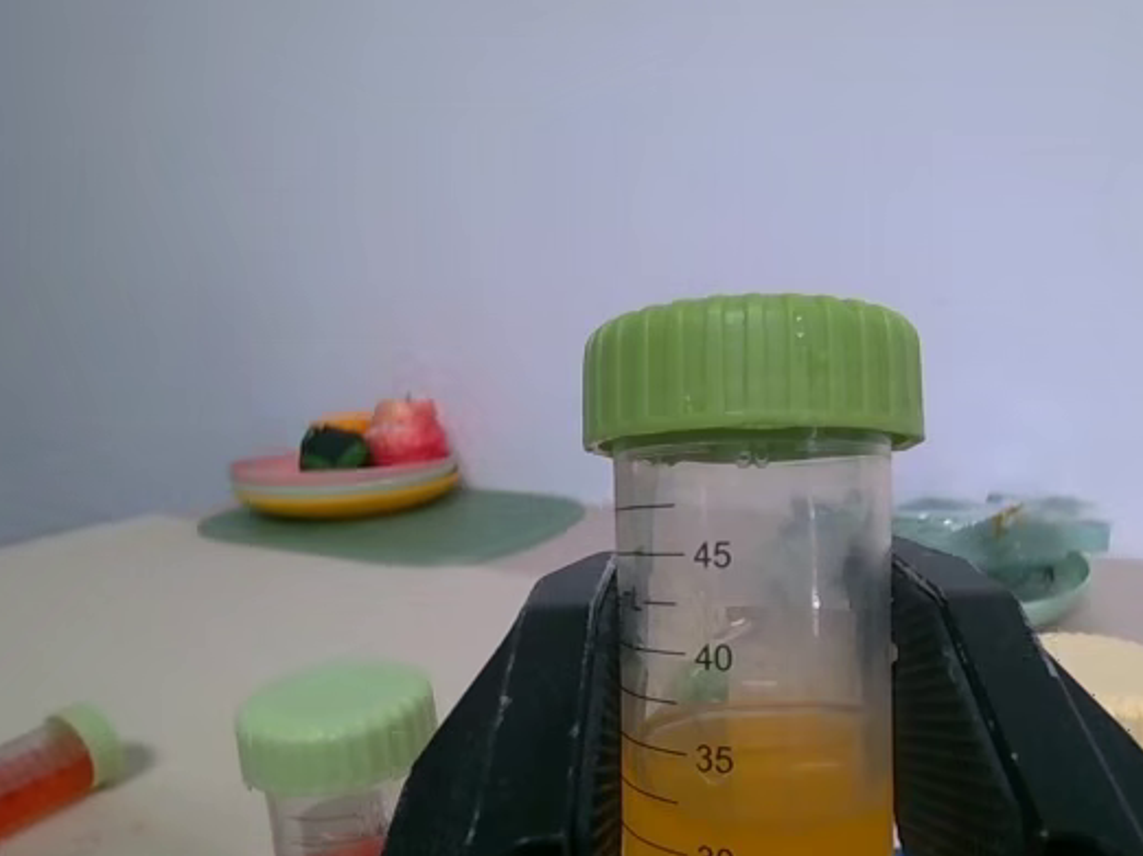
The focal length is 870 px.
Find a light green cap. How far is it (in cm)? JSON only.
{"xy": [82, 719], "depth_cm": 33.7}
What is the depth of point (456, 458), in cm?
86.6
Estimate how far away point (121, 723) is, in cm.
38.5
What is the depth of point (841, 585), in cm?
8.4
